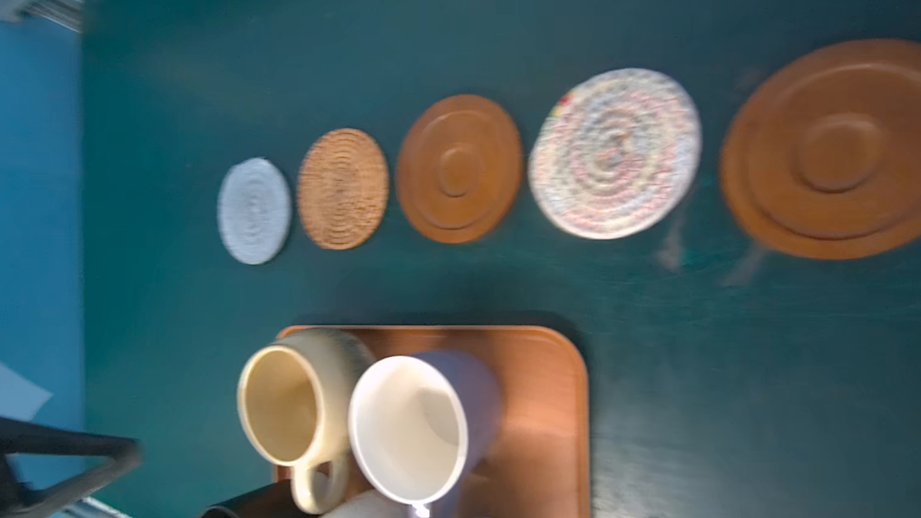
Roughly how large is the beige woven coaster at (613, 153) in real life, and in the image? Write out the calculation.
True size ≈ 10.5 cm
Opposite edges: (562, 99), (672, 209)
Apparent size = √((672 - 562)² + (209 - 99)²) = 156 px
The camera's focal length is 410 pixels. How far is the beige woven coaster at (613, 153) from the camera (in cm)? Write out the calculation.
Depth = focal length × true size / apparent size = 410 × 10.5 / 156 = 27.6 cm
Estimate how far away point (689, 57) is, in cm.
26.3
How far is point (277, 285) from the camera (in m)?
0.434
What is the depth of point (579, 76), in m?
0.293
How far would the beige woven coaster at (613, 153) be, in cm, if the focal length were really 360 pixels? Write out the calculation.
Depth = focal length × true size / apparent size = 360 × 10.5 / 156 = 24.2 cm
